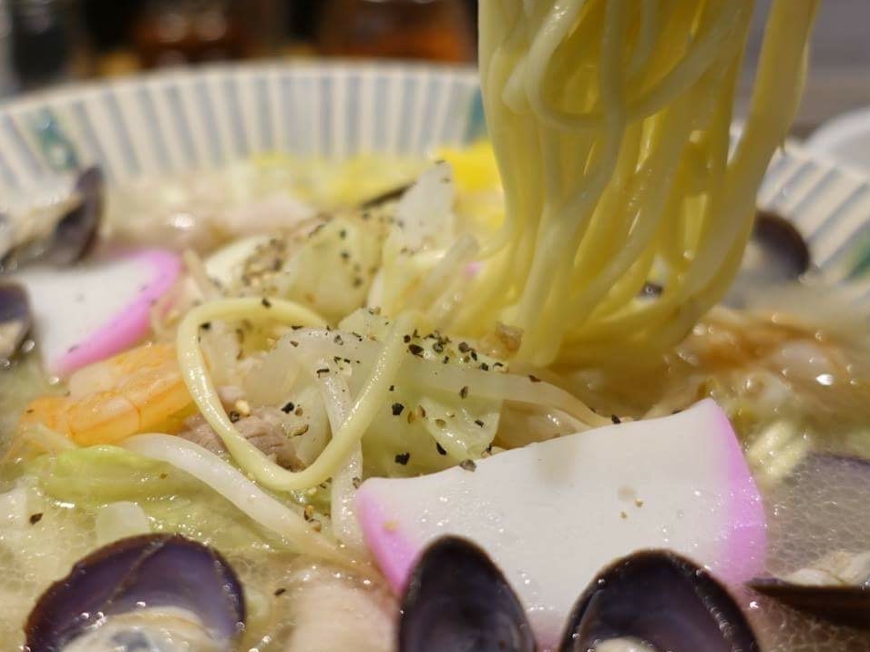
Which is farther away in this picture, the spot at (x=866, y=249) or the spot at (x=291, y=372)?
the spot at (x=866, y=249)
For this photo, is the spot at (x=349, y=625) or the spot at (x=523, y=356) closer to the camera?
the spot at (x=349, y=625)
what depth is the shrimp at (x=115, y=397) at
Measure in inches.
8.6 inches
Judging from the image, how far is the shrimp at (x=115, y=397) from the spot at (x=523, y=356) in inches?
3.0 inches
Any idea how far the spot at (x=866, y=249) is from the spot at (x=349, y=625) in inches?
6.2 inches
